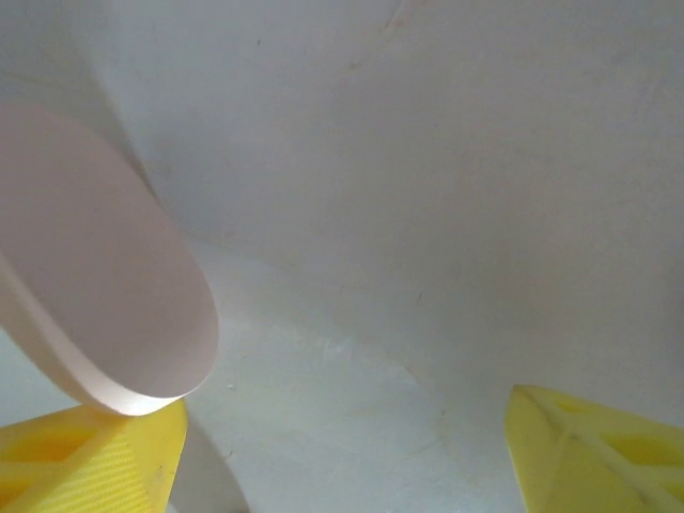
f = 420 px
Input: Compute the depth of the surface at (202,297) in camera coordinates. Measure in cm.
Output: roughly 10.7 centimetres
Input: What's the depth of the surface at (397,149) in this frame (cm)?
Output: roughly 9.9 centimetres
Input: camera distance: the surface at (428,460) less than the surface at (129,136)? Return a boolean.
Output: false
